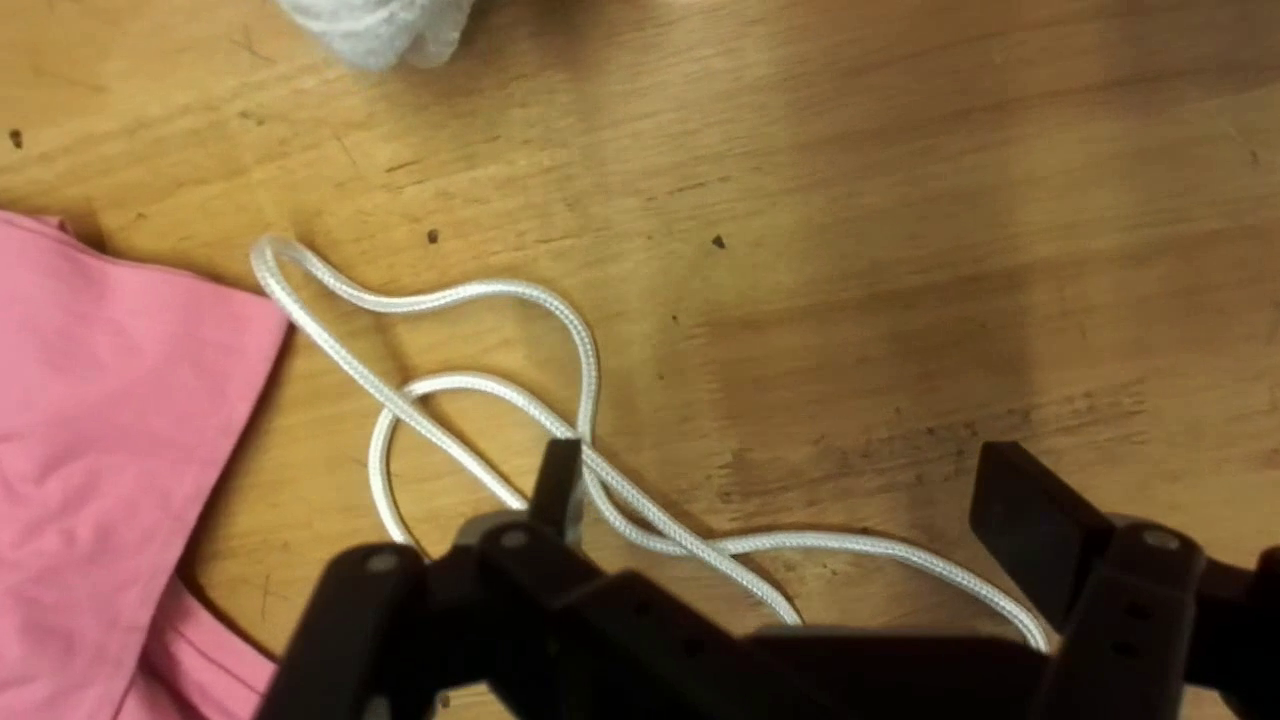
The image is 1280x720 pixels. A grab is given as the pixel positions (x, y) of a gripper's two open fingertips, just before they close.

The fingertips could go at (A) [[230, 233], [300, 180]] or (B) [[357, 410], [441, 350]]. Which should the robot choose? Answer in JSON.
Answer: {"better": "B", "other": "slips"}

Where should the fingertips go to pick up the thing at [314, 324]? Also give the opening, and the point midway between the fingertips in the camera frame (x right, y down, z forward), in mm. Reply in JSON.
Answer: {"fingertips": [[366, 406], [434, 356]], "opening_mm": 30, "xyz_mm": [-79, 6, 239]}

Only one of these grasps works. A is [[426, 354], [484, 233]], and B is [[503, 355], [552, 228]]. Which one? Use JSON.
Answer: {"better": "B", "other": "blocked"}

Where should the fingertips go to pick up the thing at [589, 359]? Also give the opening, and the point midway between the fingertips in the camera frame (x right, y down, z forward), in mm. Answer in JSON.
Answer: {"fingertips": [[451, 240], [460, 349]], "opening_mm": 35, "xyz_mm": [-61, -22, 237]}

